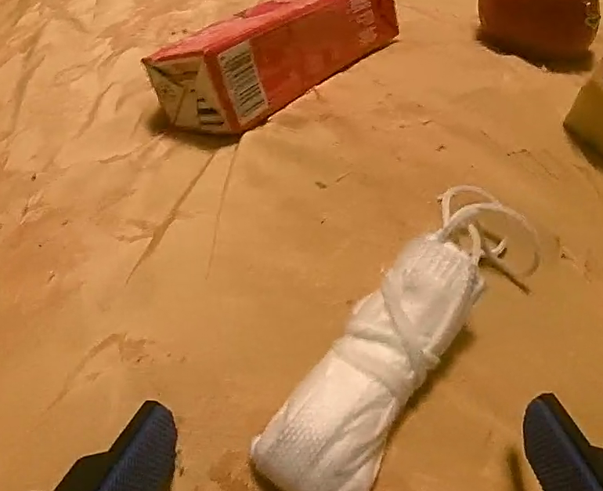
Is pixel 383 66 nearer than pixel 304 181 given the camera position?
No

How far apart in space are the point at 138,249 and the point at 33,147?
105 mm

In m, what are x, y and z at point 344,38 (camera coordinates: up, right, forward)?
(0.103, 0.019, 0.222)

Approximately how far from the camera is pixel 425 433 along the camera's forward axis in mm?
116

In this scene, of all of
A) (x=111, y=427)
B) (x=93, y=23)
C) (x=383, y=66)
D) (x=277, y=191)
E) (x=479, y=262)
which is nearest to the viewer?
(x=111, y=427)

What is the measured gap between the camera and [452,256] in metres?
0.127

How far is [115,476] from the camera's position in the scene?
3.18 inches

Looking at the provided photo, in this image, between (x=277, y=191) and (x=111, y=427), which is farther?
(x=277, y=191)

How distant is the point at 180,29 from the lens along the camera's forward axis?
0.289 metres

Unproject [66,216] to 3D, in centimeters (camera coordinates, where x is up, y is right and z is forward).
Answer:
(1.3, -9.3, 17.4)

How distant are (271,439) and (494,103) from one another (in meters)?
0.184

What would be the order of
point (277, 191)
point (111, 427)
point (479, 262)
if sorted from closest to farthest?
point (111, 427)
point (479, 262)
point (277, 191)

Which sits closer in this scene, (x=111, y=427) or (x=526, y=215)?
(x=111, y=427)

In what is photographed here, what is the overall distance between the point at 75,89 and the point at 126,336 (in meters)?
0.177

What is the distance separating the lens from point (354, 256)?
0.154 m

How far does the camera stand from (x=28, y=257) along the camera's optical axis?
16.1 centimetres

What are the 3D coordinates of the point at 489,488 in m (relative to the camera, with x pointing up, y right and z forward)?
(-0.062, 0.048, 0.105)

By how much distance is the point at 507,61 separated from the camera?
23.9cm

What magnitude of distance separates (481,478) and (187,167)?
0.495ft

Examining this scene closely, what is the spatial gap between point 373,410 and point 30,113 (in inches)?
9.45

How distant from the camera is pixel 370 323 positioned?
0.389ft

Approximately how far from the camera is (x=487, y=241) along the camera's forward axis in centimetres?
15.7

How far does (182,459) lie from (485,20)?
272mm
